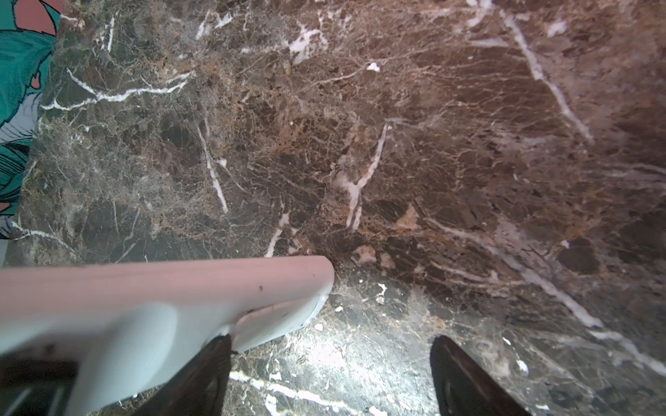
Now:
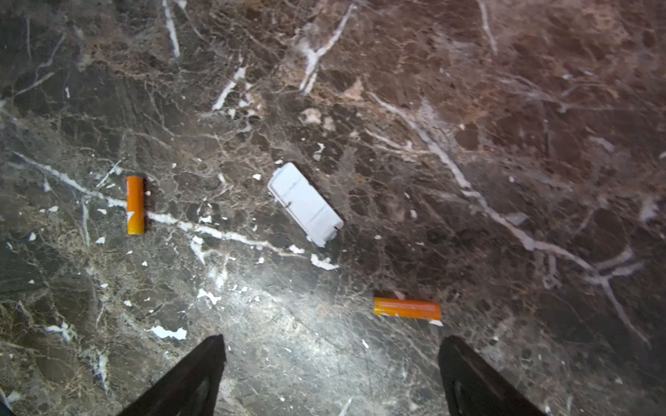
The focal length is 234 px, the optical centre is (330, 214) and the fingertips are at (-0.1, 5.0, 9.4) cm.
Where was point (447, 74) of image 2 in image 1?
[525, 180]
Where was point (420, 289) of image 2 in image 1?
out of view
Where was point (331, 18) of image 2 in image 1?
[365, 145]
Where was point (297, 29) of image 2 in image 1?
[332, 164]
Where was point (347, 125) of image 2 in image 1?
[409, 260]
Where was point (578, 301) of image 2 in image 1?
out of view
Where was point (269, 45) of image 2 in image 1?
[307, 186]
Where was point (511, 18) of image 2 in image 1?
[603, 93]
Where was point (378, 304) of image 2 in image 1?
out of view
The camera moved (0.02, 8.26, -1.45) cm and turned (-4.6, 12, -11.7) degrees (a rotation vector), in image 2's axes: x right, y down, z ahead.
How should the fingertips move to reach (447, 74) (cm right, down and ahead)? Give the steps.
Same point in image 1: (525, 180)
Lens distortion: small
Without the rotation = (525, 180) rotated by (4.6, -12, 11.7) degrees = (459, 197)
Parallax in y = 197 - 74 = 123 px
Pixels from centre = 197 - 214 = -17 px
Depth = (focal length * move down - pixels from centre * move ahead) / parallax = (234 * 8.26 - (-17) * (-1.45)) / 123 = (1932.84 - 24.65) / 123 = 1908.19 / 123 = 15.5 cm
Right of the camera: about 7.8 cm
Down from the camera: about -8.7 cm
Offset = (right, down, depth) - fingertips = (7.8, -8.7, 15.5) - (-0.1, 5.0, 9.4) = (7.9, -13.7, 6.1) cm
Would closing now pinch that exact spot? no
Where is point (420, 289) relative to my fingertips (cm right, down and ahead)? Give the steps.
Same point in image 1: out of view, so can't triangulate
Depth by eye: about 16.2 cm
Right of the camera: about 6.3 cm
Down from the camera: about 4.9 cm
Offset = (right, down, depth) - fingertips = (6.3, 4.9, 16.2) - (-0.1, 5.0, 9.4) = (6.4, -0.1, 6.8) cm
Would closing now pinch that exact spot? no
